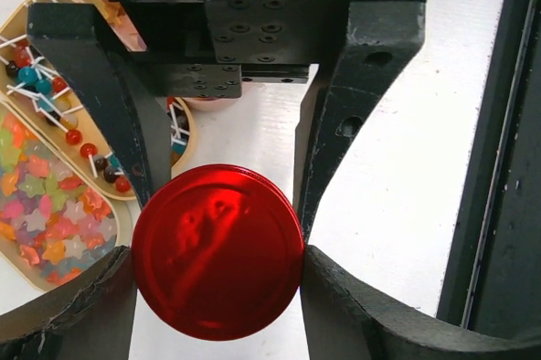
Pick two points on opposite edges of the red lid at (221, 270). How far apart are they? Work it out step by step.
Real size ≈ 6.2 cm
Edge pixels: (196, 168), (238, 337)
Size in the image = √((238 - 196)² + (337 - 168)²) = 174 px
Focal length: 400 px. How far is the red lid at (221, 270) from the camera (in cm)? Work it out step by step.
Depth = focal length · real size / size in the image = 400 · 6.2 / 174 = 14.3 cm
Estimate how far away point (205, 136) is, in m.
0.361
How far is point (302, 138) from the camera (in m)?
0.166
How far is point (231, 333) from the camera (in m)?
0.143
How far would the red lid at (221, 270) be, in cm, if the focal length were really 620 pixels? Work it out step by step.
Depth = focal length · real size / size in the image = 620 · 6.2 / 174 = 22.1 cm
